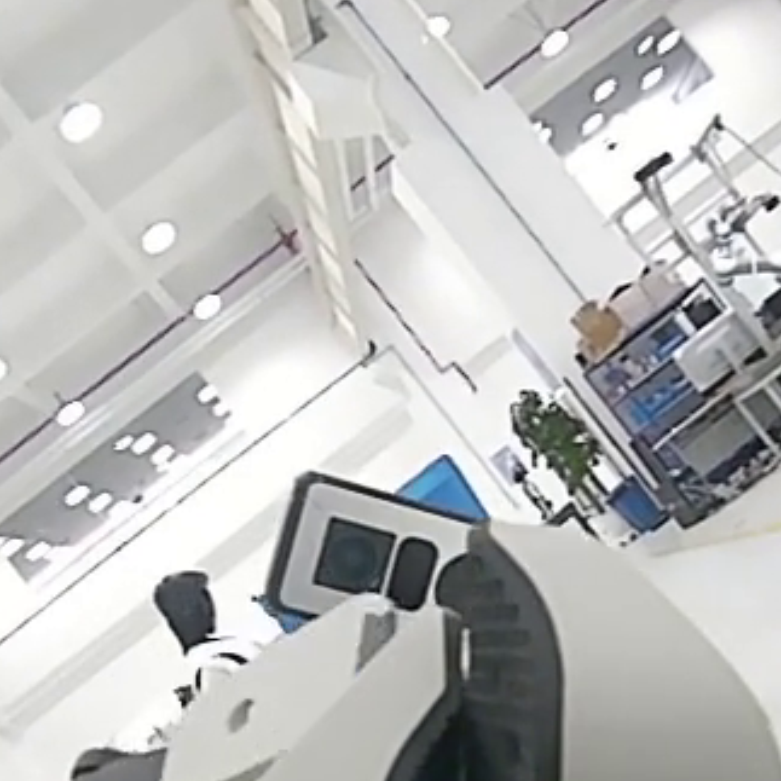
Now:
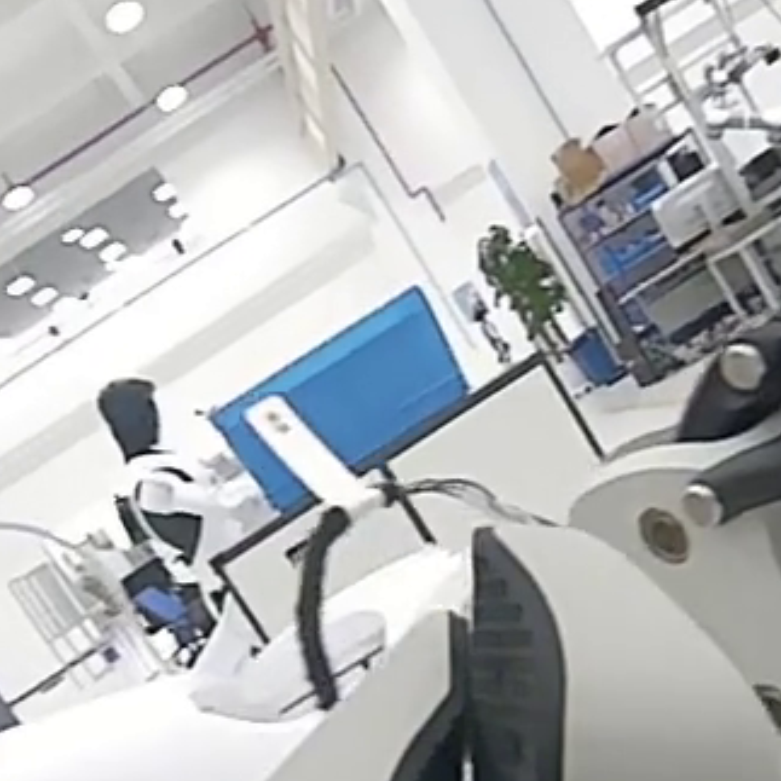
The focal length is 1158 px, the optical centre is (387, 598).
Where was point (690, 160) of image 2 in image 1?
[705, 308]
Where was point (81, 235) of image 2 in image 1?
[132, 442]
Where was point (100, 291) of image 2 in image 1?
[153, 492]
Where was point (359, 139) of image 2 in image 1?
[387, 324]
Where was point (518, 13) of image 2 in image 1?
[525, 193]
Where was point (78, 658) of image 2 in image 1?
out of view
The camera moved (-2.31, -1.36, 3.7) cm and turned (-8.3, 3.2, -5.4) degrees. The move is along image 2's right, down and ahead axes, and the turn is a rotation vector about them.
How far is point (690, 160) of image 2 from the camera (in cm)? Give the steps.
In image 1: (705, 308)
Lens distortion: small
With the camera's turn undone = (705, 308) rotated by (8.3, -3.2, 5.4) degrees = (684, 158)
Disparity in x = 684 - 690 = -6 px, too small to triangulate
Depth by eye ≈ 548.8 cm
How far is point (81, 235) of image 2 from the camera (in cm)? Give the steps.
In image 1: (132, 442)
Lens distortion: small
With the camera's turn undone = (132, 442) rotated by (8.3, -3.2, 5.4) degrees = (79, 235)
Disparity in x = 79 - 81 = -2 px, too small to triangulate
Depth by eye ≈ 638.0 cm
